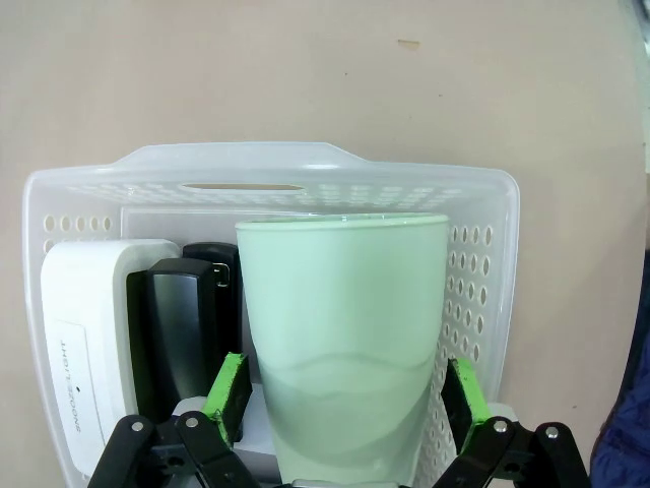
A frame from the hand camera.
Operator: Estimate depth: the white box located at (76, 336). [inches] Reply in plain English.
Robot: From the lens, the white box located at (76, 336) is about 5.2 in away.
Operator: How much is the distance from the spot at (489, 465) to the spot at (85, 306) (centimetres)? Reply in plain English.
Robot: Measured in 3D, the distance from the spot at (489, 465) to the spot at (85, 306) is 15.3 cm.
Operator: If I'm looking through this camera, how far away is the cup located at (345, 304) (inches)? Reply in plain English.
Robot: The depth of the cup located at (345, 304) is 3.8 in.
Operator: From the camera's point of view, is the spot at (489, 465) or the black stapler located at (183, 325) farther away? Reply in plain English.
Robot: Of the black stapler located at (183, 325) and the spot at (489, 465), the more distant from the viewpoint is the black stapler located at (183, 325).
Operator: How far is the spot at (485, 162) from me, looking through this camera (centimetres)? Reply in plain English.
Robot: The spot at (485, 162) sits 17.8 cm from the camera.
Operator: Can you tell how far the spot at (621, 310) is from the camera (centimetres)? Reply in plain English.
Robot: The spot at (621, 310) lies at roughly 16.6 cm from the camera.
